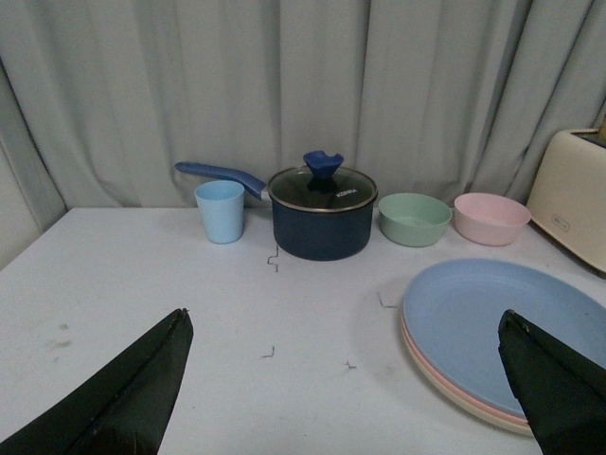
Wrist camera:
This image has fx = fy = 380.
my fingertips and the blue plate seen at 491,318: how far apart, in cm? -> 41.6 cm in a straight line.
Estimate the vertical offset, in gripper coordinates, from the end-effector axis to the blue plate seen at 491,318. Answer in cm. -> Move 24.2 cm down.
